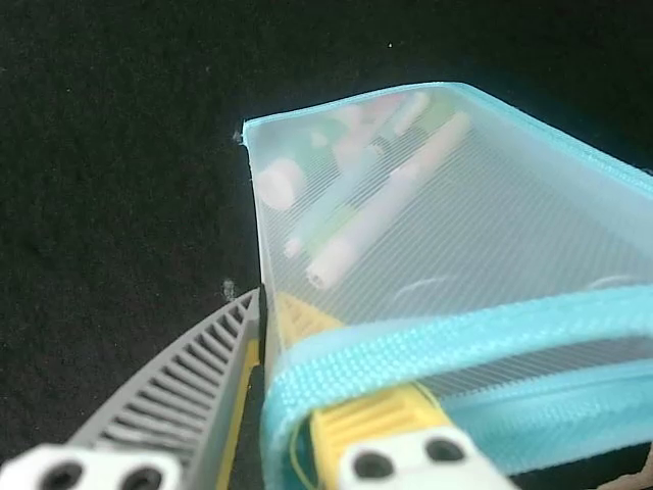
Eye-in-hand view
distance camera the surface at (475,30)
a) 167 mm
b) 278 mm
b)
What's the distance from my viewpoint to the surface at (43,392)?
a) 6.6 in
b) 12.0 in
b)
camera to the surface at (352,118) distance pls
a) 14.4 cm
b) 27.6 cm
b)
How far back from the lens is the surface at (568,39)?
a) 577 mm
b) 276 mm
b)
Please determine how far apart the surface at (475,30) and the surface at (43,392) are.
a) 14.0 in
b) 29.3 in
a)
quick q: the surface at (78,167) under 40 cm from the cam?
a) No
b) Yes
b)
